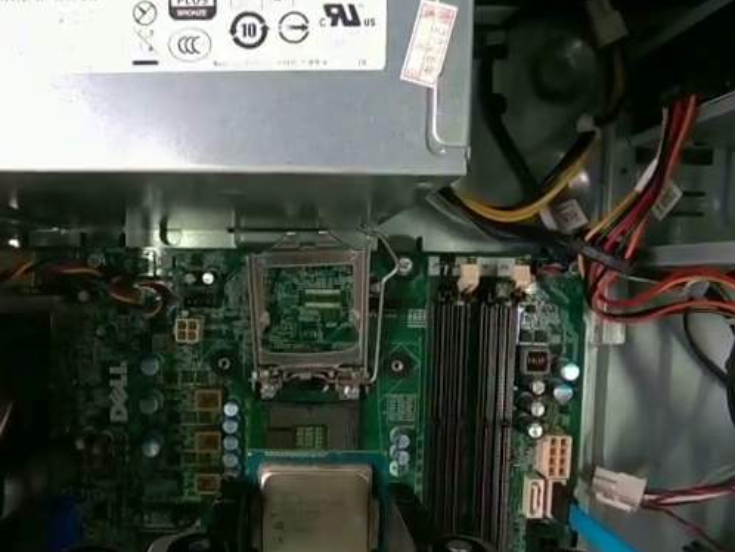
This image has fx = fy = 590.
Operator: Would you say the socket is wider than 19 millimeters? (Y/N)
Robot: Y
Operator: Which is at a greater distance from the camera, the socket or the cpu?
Robot: The socket is further away.
Operator: Estimate depth: the power supply.
Robot: Around 108 millimeters.
Operator: Distance of the socket seen at [309, 313] relative to the power supply seen at [46, 129]?
Robot: Just about 157 millimeters.
